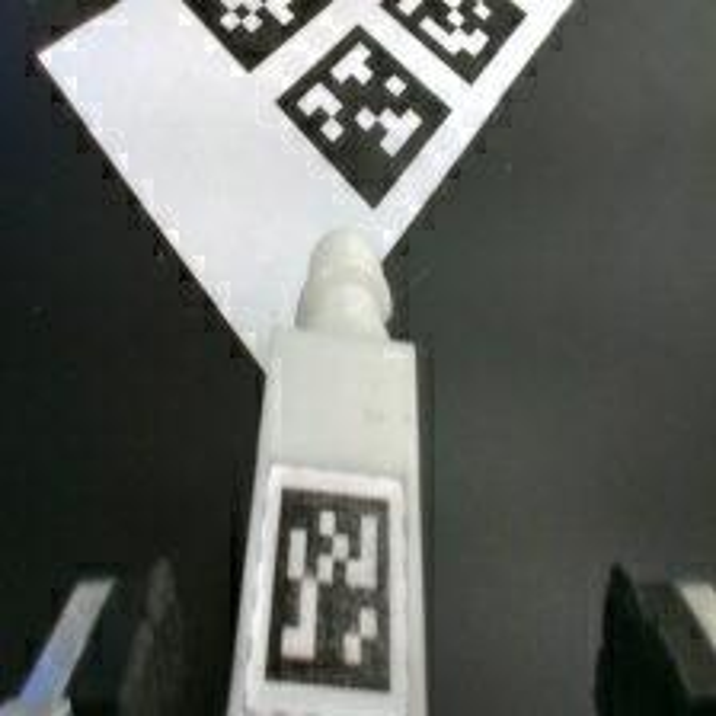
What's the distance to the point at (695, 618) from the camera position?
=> 71 millimetres
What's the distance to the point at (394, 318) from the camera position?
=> 151 millimetres
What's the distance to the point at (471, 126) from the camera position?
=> 191 millimetres
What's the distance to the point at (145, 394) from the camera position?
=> 134 millimetres
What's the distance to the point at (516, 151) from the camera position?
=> 187 millimetres
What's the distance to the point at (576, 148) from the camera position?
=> 191 millimetres
